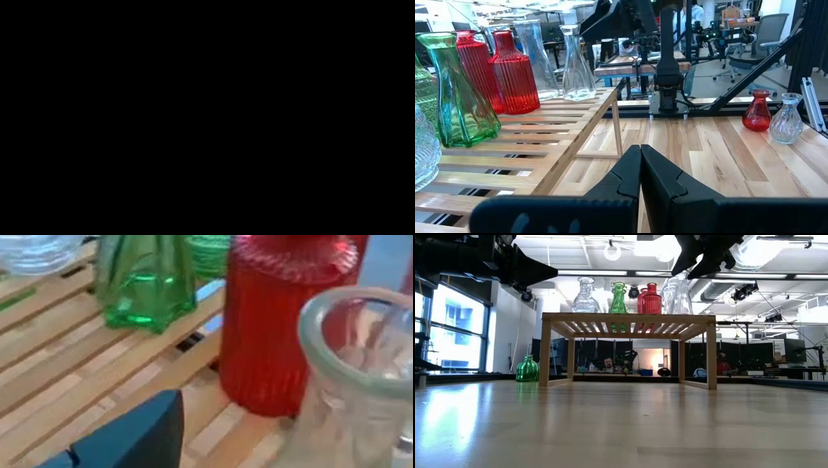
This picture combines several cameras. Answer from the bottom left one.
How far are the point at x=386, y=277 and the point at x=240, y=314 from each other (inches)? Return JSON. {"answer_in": 87.7}
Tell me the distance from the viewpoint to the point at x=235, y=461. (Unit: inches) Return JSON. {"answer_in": 8.9}
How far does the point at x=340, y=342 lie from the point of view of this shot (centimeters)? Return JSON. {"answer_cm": 11.7}
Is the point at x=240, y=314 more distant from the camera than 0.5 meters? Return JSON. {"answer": false}
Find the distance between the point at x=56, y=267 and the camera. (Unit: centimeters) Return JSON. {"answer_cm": 32.6}
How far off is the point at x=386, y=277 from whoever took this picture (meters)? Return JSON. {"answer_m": 2.228}
